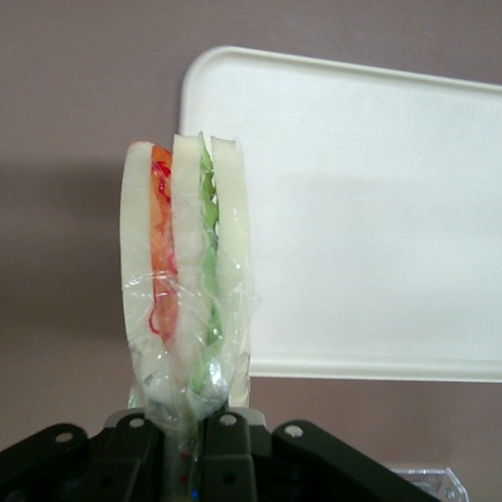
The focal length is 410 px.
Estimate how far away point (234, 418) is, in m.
0.118
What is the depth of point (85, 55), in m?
0.291
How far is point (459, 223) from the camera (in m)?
0.361
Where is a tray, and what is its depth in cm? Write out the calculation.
Location: (412, 198)
Opposite edges: (374, 377), (381, 69)
Apparent span = √((381 - 374)² + (377 - 69)²) = 308 px
Physical span ≈ 28.0 cm
Depth = focal length · physical span / apparent span = 410 · 28.0 / 308 = 37.3 cm
